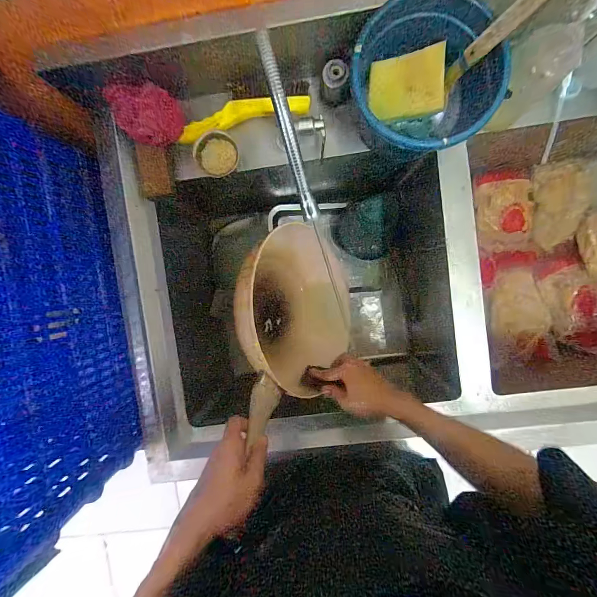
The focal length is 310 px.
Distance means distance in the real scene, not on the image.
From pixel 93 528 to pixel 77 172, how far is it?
77.39 inches

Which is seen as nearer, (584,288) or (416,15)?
(416,15)

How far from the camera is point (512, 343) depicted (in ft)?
2.48

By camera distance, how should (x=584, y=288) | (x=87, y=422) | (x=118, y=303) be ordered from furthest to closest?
(x=584, y=288) → (x=118, y=303) → (x=87, y=422)

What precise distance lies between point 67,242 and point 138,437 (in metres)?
0.37

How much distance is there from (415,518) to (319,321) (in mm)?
380

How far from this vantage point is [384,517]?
362 millimetres

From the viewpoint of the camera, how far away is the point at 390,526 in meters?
0.36

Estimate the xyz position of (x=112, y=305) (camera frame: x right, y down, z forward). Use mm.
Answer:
(-329, 13, 547)

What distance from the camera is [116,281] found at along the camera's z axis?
0.56 meters

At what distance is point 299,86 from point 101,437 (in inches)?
26.16

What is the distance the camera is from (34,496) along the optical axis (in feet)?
1.28

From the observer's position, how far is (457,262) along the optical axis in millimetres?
529

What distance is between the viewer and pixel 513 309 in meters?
0.76

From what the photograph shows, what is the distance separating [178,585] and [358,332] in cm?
65.7

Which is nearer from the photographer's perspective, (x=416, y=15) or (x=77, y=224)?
(x=416, y=15)

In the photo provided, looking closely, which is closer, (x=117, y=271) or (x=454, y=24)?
(x=454, y=24)

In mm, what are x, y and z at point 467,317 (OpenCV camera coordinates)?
(291, 33, 531)

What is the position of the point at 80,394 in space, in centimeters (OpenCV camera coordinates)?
(-33.7, 14.8, 48.0)

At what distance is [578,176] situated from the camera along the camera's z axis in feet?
2.35

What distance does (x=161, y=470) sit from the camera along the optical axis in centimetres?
57.5

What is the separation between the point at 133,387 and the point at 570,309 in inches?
38.74

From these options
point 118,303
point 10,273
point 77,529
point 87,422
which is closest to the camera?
point 10,273
